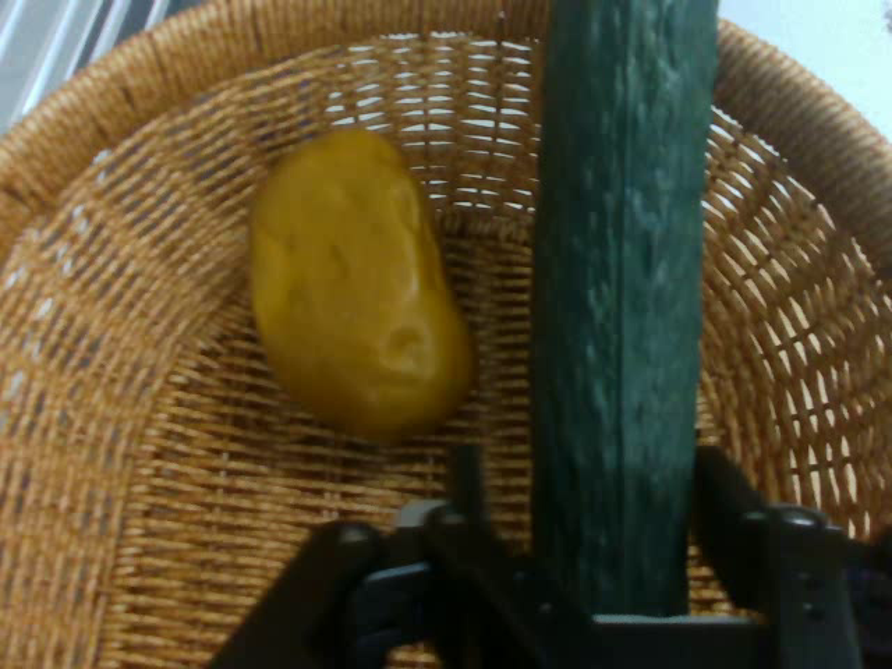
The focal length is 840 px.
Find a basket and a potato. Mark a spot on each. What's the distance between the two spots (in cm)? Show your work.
Basket: pixel (112, 305), depth ~ 26.3 cm
Potato: pixel (357, 286), depth ~ 23.0 cm
Difference in the image plane ~ 7.9 cm
Depth difference = 26.3 - 23.0 = 3.3 cm
Distance = sqrt(difference in the image plane**2 + depth difference**2) = sqrt(7.9**2 + 3.3**2) = 8.6 cm
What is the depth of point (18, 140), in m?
0.231
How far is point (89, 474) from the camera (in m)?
0.256
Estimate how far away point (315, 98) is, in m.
0.262
